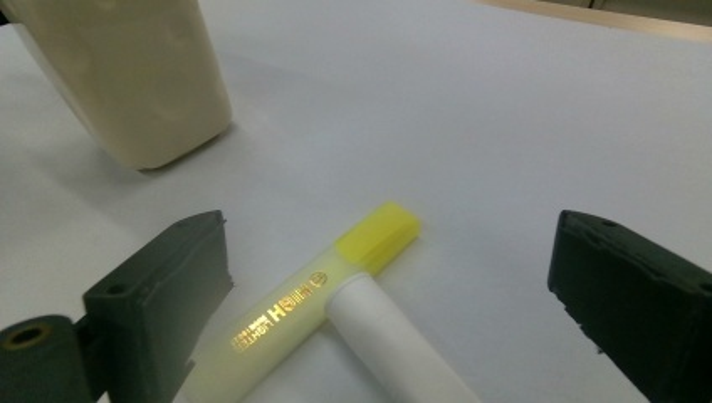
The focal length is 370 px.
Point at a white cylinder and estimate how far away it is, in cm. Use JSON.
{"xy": [383, 340], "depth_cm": 13.0}
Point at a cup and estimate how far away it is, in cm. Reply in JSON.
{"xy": [121, 52], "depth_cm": 18.1}
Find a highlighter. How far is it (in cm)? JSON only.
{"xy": [239, 356], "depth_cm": 13.5}
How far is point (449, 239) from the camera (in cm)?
18.4
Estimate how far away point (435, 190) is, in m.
0.209
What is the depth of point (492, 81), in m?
0.285
